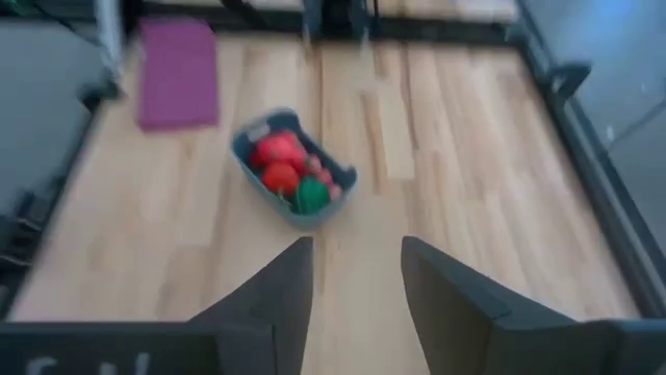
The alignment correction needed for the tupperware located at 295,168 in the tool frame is 6 cm left and 7 cm down.
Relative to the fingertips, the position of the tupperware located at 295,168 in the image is higher.
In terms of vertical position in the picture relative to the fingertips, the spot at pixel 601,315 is further down.
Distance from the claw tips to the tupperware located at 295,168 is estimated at 33 cm.
